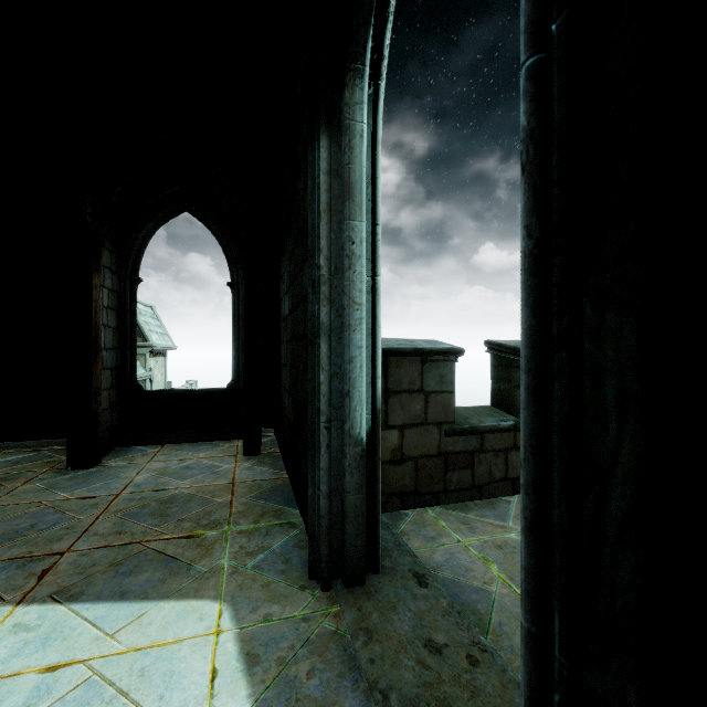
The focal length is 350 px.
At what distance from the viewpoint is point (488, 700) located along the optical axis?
1539 mm

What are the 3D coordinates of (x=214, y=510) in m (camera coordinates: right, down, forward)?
(-1.38, 1.57, 3.52)

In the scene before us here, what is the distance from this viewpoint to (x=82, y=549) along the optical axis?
2.83 metres

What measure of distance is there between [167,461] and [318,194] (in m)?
4.54

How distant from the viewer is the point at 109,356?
5598 millimetres

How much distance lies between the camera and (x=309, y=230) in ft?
8.04

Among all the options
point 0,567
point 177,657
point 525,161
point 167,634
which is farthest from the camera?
point 0,567

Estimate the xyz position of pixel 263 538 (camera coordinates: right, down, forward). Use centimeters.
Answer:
(-76, 157, 299)

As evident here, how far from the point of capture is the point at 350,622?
78.2 inches

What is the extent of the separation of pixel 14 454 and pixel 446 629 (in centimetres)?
676

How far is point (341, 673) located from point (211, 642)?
0.74 meters

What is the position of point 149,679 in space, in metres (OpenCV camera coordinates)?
(-0.98, 1.57, 1.70)

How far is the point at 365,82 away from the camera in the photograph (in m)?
2.28

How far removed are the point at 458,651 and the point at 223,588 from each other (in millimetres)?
1512

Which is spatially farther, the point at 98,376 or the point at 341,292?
the point at 98,376

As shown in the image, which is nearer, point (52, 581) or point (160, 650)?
point (160, 650)

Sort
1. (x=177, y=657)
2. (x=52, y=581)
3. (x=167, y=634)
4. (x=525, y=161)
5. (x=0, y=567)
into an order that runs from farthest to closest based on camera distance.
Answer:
1. (x=0, y=567)
2. (x=52, y=581)
3. (x=167, y=634)
4. (x=177, y=657)
5. (x=525, y=161)

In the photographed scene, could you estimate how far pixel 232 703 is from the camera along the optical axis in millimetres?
1585

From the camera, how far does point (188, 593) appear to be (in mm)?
2307

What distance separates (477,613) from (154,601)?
6.60ft

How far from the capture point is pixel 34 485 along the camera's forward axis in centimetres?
420

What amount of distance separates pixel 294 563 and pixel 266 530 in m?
0.59

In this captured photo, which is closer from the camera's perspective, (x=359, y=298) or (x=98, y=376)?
(x=359, y=298)
